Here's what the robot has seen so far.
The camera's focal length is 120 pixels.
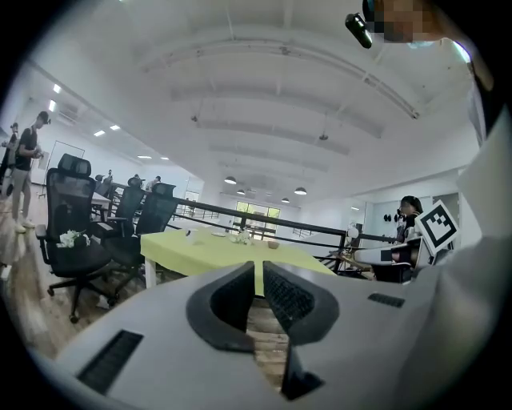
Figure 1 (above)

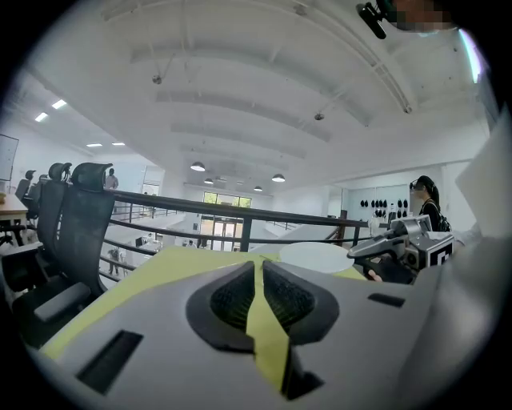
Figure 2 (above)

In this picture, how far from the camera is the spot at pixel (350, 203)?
4.37m.
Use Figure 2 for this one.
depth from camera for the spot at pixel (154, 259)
0.40m.
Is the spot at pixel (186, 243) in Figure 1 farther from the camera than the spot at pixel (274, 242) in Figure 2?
No.
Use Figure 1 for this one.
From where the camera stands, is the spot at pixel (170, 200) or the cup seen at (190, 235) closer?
The cup seen at (190, 235).
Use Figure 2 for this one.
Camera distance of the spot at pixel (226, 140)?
4.15m.
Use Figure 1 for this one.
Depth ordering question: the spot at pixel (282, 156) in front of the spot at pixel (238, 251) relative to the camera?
No.
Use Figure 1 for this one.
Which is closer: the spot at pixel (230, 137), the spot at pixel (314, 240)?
The spot at pixel (314, 240).
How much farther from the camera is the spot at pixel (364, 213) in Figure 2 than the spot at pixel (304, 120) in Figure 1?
0.94m.
